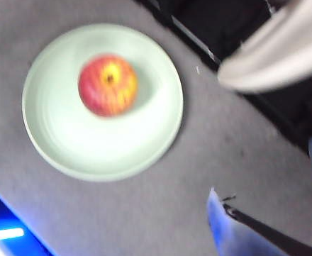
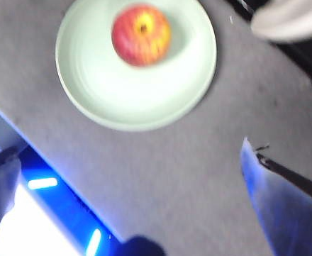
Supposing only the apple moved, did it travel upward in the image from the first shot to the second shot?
Yes.
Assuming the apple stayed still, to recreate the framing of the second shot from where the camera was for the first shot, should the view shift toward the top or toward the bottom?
Toward the bottom.
